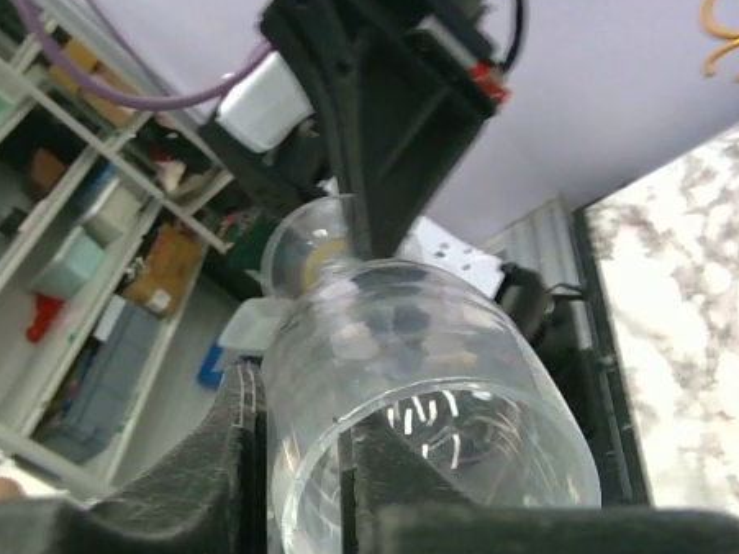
What's the depth to the bowl at (448, 377)? Reply in plain English.
=> 13.6 cm, roughly.
The spot at (377, 400) or the spot at (177, 484), farther from camera? Reply in plain English.
=> The spot at (377, 400) sits farther back.
Estimate how far from the lens the spot at (679, 436) is. Reply in plain English.
=> The spot at (679, 436) sits about 57.7 cm away.
Quick one: depth of the spot at (348, 12)? Reply in plain English.
=> Looks like 26.1 cm.
Is the gap between the camera and the spot at (30, 369) smaller than 300 cm? True or false?
=> true
distance camera the spot at (548, 246)
Reply in plain English.
=> Approximately 87.3 cm.
